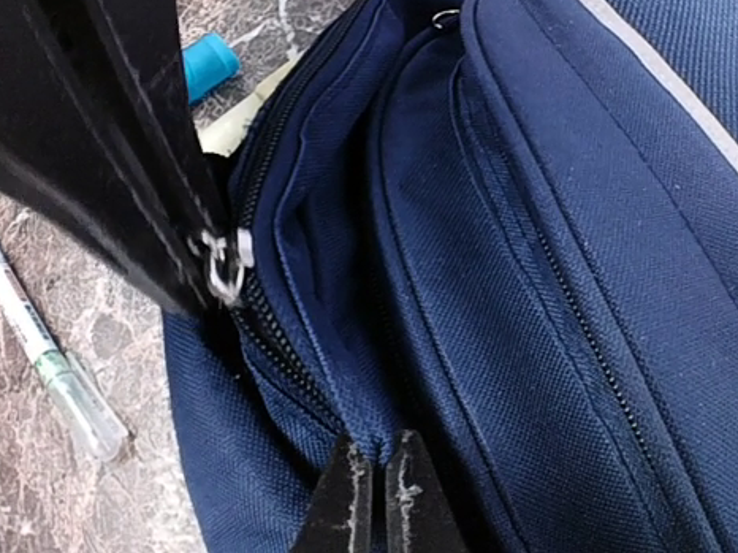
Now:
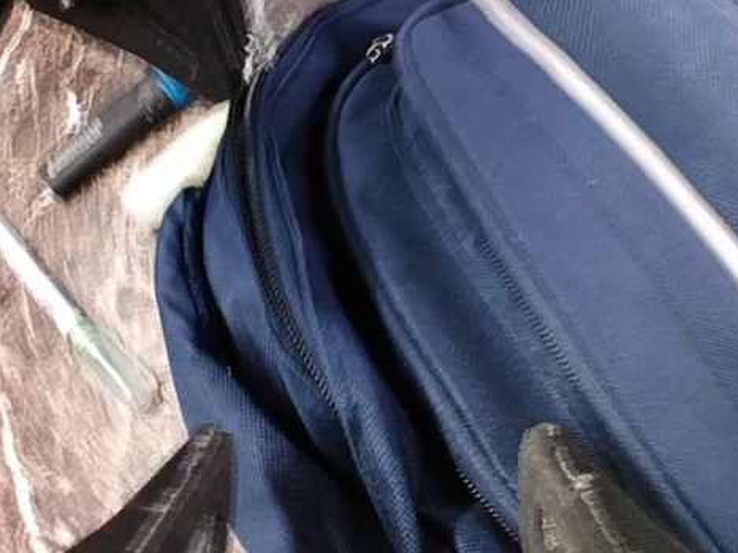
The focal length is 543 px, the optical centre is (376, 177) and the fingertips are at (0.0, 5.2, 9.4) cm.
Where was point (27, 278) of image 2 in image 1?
[2, 297]
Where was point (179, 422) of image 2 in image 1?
[147, 477]
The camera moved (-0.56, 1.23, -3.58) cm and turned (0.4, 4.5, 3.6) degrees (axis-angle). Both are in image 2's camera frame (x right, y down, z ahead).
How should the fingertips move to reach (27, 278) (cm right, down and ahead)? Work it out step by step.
In image 1: (2, 297)
Lens distortion: too large to triangulate
Depth ≈ 19.2 cm
Right of the camera ≈ -14.6 cm
Down from the camera ≈ 4.2 cm
Offset = (right, down, depth) - fingertips = (-14.6, 4.2, 19.2) - (0.0, 5.2, 9.4) = (-14.6, -1.0, 9.8) cm
Would the fingertips close on that exact spot? no
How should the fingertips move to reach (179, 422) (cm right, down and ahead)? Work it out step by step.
In image 1: (147, 477)
Lens distortion: too large to triangulate
Depth ≈ 16.9 cm
Right of the camera ≈ -6.9 cm
Down from the camera ≈ 8.6 cm
Offset = (right, down, depth) - fingertips = (-6.9, 8.6, 16.9) - (0.0, 5.2, 9.4) = (-6.9, 3.4, 7.5) cm
Would the fingertips close on that exact spot? no
